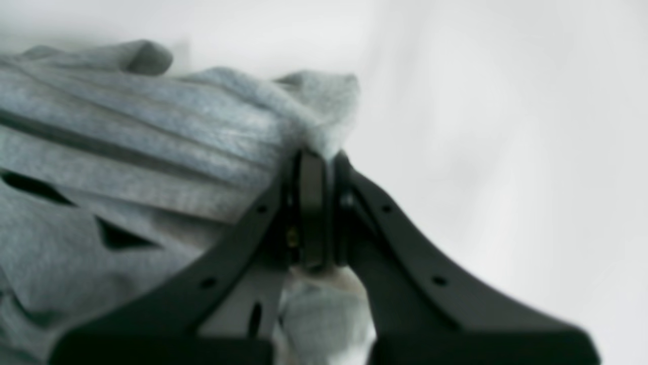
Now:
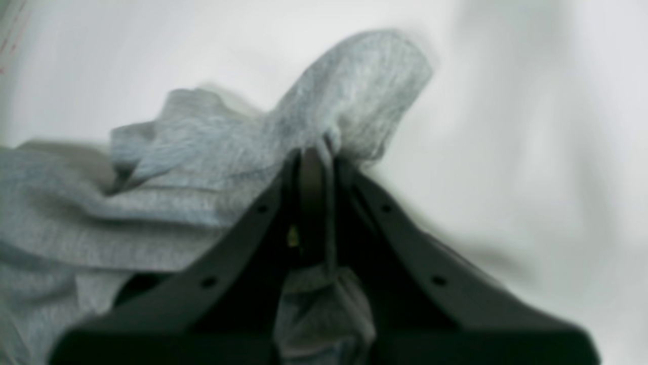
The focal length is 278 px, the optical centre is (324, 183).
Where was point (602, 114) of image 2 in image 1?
[289, 64]
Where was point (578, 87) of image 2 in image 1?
[279, 51]
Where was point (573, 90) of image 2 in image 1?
[277, 52]
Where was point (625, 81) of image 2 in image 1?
[297, 49]
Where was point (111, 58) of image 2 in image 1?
out of view
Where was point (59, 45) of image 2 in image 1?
out of view
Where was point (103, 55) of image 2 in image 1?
out of view
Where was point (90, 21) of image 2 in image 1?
out of view
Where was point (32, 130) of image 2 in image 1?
out of view
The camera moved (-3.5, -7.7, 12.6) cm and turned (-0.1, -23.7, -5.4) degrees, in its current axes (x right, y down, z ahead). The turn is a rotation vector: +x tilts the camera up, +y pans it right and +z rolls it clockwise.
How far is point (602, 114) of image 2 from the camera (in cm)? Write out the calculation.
In image 1: (289, 64)
Lens distortion: small
Without the rotation = (289, 64) rotated by (0.1, 23.7, 5.4) degrees = (419, 61)
Disparity in x = 419 - 602 = -183 px
Pixels from centre = 419 - 324 = 95 px
Depth = (focal length · move right - pixels from centre · move ahead) / disparity = (278 · (-3.5) - 95 · 12.6) / (-183) = (-973 - 1197) / (-183) = -2170 / (-183) = 11.9 cm
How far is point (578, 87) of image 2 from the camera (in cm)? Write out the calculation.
In image 1: (279, 51)
Lens distortion: small
Without the rotation = (279, 51) rotated by (0.1, 23.7, 5.4) degrees = (409, 48)
Disparity in x = 409 - 578 = -169 px
Pixels from centre = 409 - 324 = 85 px
Depth = (focal length · move right - pixels from centre · move ahead) / disparity = (278 · (-3.5) - 85 · 12.6) / (-169) = (-973 - 1071) / (-169) = -2044 / (-169) = 12.1 cm
